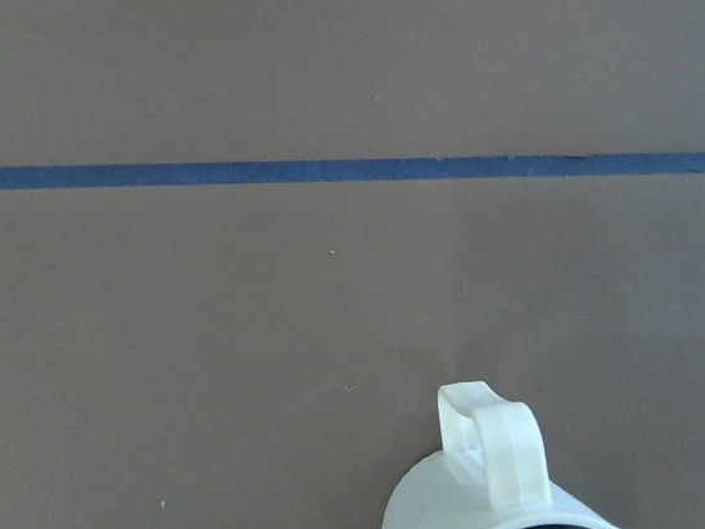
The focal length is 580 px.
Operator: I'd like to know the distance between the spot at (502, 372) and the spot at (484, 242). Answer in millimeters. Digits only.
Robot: 59
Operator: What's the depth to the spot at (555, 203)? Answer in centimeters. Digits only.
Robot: 26.5
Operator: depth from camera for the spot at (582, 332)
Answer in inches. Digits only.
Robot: 10.3
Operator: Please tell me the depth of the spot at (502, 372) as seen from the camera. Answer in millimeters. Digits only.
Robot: 258
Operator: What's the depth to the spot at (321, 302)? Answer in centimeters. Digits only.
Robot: 25.8
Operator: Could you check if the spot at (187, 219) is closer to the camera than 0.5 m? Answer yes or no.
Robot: Yes
